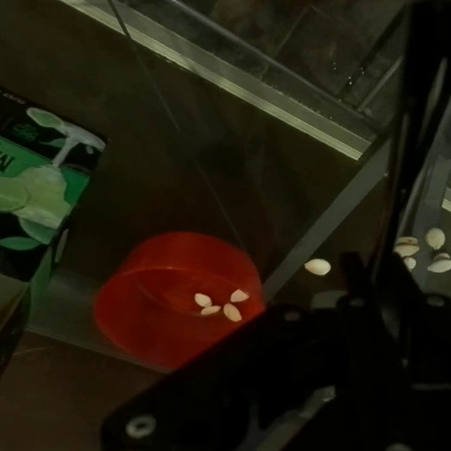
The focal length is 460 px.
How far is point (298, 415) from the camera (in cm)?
11.9
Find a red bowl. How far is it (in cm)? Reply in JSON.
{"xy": [186, 250], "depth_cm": 29.9}
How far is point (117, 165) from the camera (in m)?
0.301
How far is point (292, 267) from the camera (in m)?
0.362
